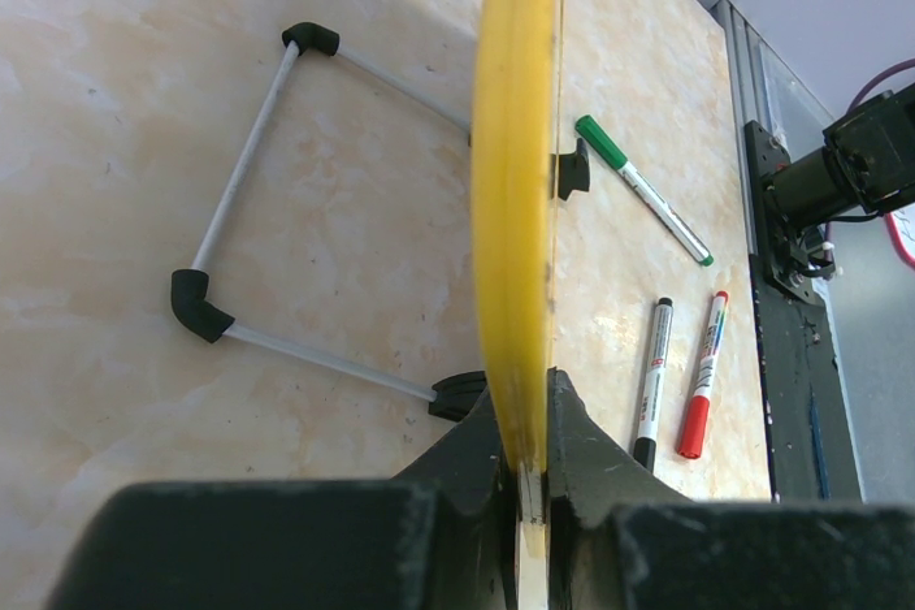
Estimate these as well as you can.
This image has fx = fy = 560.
(1) keeping the gripper still, which horizontal direction in the frame should the marker at (588, 129) go to line up with it?
Solution: left
(2) To get the yellow strip at (511, 107) over to the marker at (588, 129), would it have to move closer to the camera or farther from the camera?
Solution: farther
